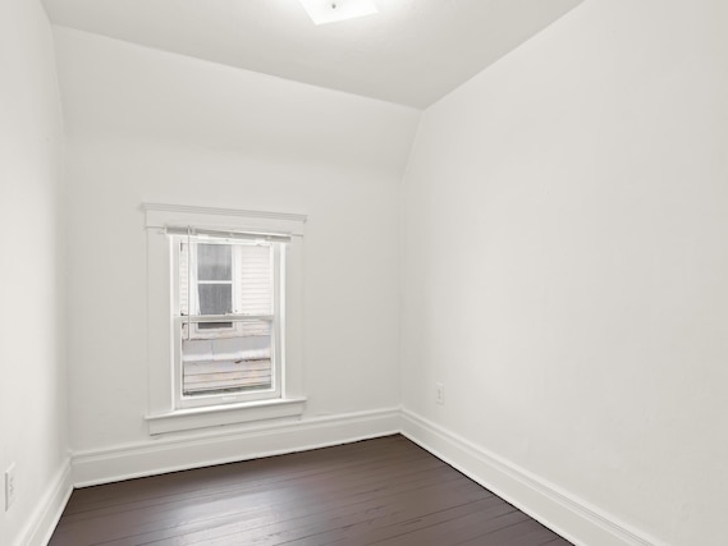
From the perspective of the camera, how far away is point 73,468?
2.54 m

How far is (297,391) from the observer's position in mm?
3157

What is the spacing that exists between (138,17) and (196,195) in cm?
103

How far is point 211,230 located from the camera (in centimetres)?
291

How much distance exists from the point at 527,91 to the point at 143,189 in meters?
2.35

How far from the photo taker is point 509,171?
2.47 meters

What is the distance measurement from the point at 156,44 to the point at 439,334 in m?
2.48

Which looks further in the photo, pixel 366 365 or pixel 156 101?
pixel 366 365

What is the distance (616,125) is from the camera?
6.21 ft

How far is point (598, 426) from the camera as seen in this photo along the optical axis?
1.96 meters

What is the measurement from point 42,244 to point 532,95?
259 cm

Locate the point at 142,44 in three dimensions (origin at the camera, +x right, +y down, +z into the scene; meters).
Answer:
(-1.22, -1.26, 2.39)

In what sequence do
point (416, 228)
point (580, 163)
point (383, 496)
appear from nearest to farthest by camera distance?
point (580, 163) < point (383, 496) < point (416, 228)

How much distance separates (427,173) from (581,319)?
5.28 feet

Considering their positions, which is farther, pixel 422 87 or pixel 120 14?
pixel 422 87

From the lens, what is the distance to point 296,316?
317cm

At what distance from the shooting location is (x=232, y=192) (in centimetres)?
296

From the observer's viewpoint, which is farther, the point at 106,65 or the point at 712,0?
the point at 106,65

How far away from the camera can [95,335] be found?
2.63 meters

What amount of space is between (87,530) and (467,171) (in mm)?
2856

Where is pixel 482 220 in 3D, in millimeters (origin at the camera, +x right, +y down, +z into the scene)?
(734, -324, 2677)

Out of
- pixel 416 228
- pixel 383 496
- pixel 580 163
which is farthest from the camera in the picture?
pixel 416 228

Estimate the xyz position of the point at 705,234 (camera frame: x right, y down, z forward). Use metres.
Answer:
(1.25, -0.14, 1.58)
